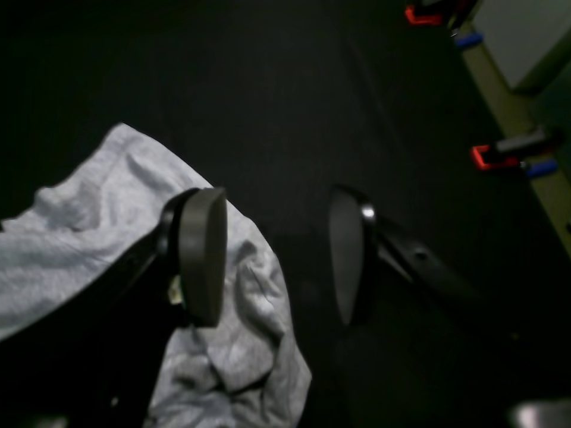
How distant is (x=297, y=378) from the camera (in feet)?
0.837

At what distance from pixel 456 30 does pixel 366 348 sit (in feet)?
1.501

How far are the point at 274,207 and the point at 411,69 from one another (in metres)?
0.274

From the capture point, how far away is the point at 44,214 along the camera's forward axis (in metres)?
0.274

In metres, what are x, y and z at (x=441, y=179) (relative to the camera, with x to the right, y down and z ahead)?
(0.171, -0.038, 0.367)

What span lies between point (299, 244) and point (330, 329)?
3.17 inches

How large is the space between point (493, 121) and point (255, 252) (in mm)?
344

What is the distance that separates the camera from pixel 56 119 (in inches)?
12.42

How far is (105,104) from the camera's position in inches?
13.14

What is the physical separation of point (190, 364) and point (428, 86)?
41.5 centimetres

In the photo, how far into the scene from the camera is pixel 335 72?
0.414 meters

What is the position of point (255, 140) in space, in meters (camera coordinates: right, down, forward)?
(-0.033, -0.079, 0.352)

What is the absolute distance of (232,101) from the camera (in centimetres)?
36.8

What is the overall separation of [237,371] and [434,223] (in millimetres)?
240

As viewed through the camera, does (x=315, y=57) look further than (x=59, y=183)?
Yes

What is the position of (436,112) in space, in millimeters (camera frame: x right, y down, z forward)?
(184, -124, 405)

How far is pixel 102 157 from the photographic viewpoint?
0.307m

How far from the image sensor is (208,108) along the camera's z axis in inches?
14.07

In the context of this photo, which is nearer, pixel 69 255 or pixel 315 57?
pixel 69 255

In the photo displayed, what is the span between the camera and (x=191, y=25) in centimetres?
40.4

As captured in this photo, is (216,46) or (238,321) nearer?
(238,321)
